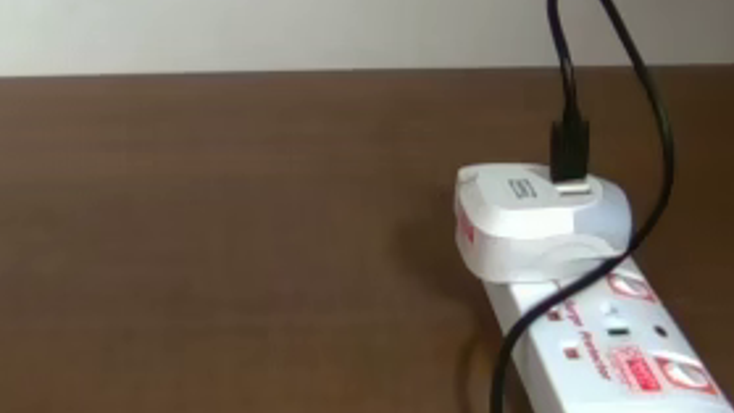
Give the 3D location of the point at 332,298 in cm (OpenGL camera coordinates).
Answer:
(-1.7, -4.2, -39.9)

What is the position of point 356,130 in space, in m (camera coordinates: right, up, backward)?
(-0.008, 0.049, -0.549)

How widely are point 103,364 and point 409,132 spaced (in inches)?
10.51

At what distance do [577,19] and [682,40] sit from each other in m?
0.09

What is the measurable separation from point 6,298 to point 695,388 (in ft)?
0.95

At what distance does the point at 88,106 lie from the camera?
559 mm

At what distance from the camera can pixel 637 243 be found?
443 millimetres

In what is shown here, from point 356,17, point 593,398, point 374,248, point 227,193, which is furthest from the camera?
point 356,17

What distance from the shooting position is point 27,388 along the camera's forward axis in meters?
0.33

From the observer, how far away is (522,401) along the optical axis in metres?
0.35

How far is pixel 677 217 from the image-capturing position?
18.99 inches

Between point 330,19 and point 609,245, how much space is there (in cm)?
30.8

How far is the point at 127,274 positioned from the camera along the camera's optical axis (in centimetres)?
40.3

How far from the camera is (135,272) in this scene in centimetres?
40.4

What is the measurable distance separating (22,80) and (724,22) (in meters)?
0.52

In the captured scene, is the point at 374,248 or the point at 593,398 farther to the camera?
the point at 374,248

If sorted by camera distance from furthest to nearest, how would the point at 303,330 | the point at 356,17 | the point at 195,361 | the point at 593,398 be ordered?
the point at 356,17 > the point at 303,330 > the point at 195,361 > the point at 593,398

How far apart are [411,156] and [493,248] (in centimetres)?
16.5

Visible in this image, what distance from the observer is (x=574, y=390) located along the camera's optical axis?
1.051ft

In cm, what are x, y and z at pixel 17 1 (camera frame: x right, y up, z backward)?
(-24.4, 14.3, -56.6)

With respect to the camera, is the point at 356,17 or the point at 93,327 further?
the point at 356,17

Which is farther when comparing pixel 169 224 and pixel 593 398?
pixel 169 224

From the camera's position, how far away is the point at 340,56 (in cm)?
62.5
